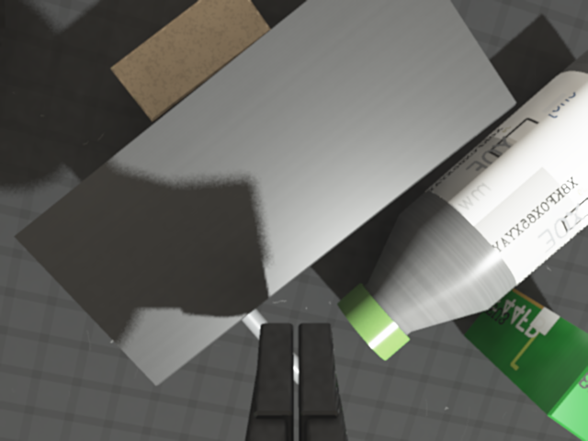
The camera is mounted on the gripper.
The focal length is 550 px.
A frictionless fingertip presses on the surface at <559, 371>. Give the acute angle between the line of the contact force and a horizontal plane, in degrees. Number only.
0
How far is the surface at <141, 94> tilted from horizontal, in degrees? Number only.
1
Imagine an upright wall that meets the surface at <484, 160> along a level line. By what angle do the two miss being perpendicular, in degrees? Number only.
70
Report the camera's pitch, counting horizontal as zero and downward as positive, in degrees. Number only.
77
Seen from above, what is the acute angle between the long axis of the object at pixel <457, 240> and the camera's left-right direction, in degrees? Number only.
41
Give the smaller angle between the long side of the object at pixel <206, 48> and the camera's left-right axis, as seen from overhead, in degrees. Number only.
36
